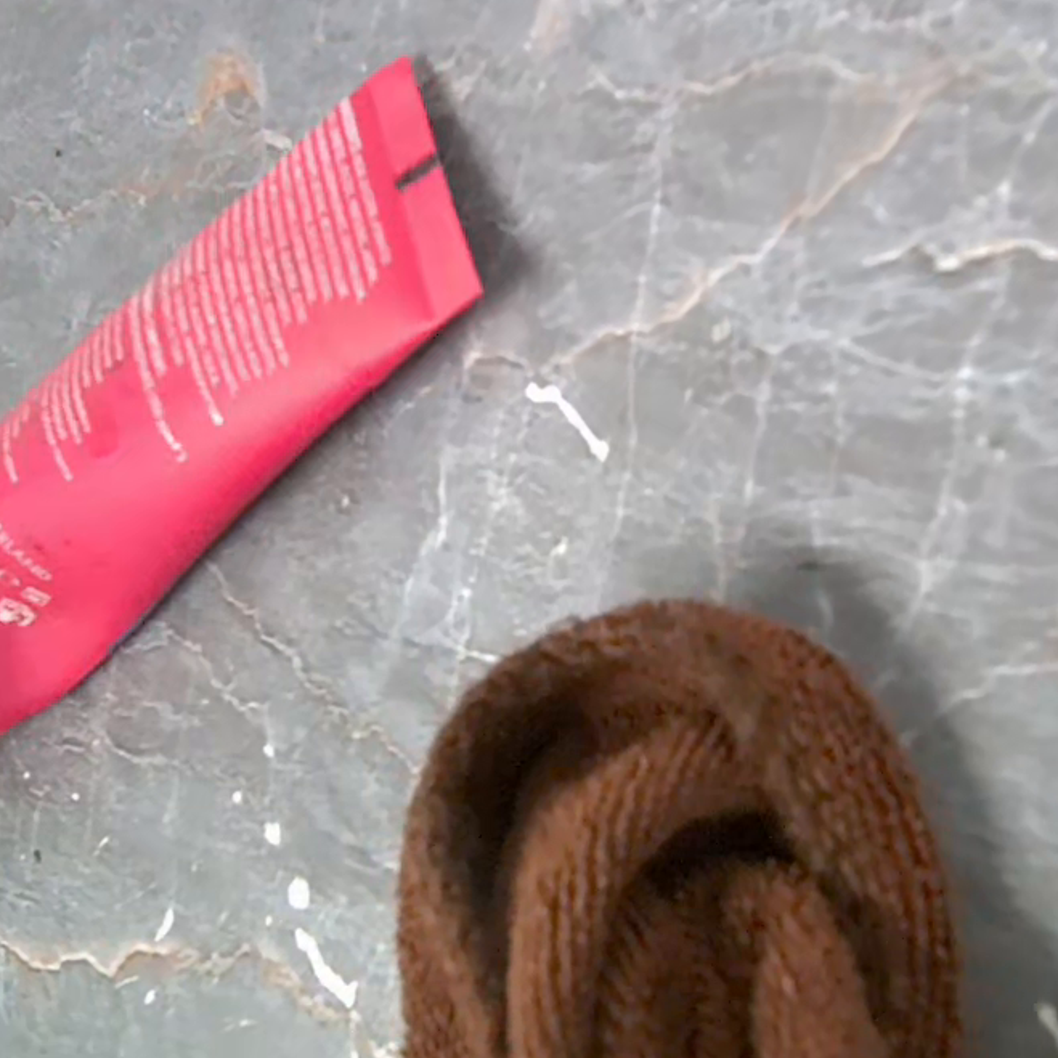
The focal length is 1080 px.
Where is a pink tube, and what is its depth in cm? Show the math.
Position in the image: (331, 273)
Edges: (53, 371), (214, 538)
Span in pixels = sqrt((214 - 53)**2 + (538 - 371)**2) = 232 px
Physical span ~ 3.2 cm
Depth = focal length * physical span / span in pixels = 1080 * 3.2 / 232 = 14.9 cm
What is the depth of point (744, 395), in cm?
11.6
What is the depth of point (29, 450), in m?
0.155
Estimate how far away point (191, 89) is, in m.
0.186
